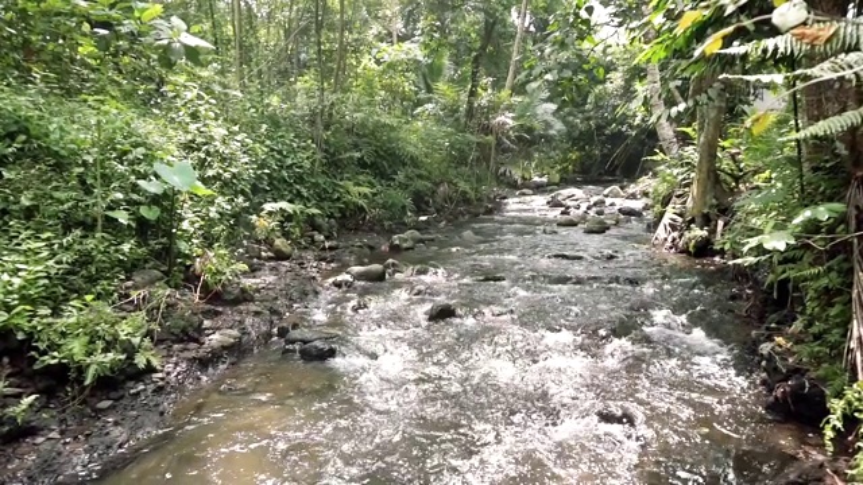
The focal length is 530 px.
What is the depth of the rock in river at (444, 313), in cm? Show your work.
Endpoints: (427, 315), (456, 309)
Real size ~ 33.3 cm
Apparent size = sqrt((456 - 427)**2 + (315 - 309)**2) = 30 px
Distance = focal length * real size / apparent size = 530 * 33.3 / 30 = 588.3 cm
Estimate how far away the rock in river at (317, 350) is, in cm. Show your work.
Endpoints: (297, 350), (337, 350)
Real size ~ 36.2 cm
Apparent size = 337 - 297 = 40 px
Distance = focal length * real size / apparent size = 530 * 36.2 / 40 = 479.6 cm
